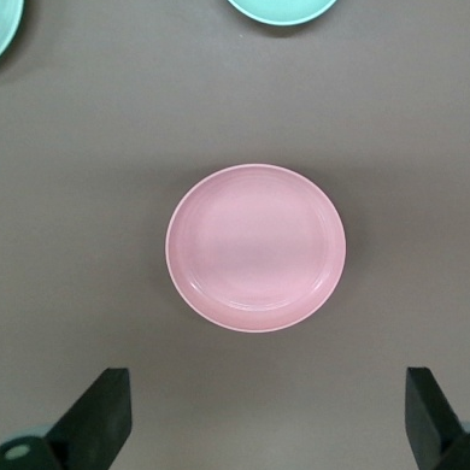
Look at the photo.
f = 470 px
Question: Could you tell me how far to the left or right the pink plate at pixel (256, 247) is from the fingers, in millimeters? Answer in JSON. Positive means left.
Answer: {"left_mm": 40}

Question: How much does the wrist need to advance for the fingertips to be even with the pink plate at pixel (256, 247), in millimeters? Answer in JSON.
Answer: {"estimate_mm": 375}

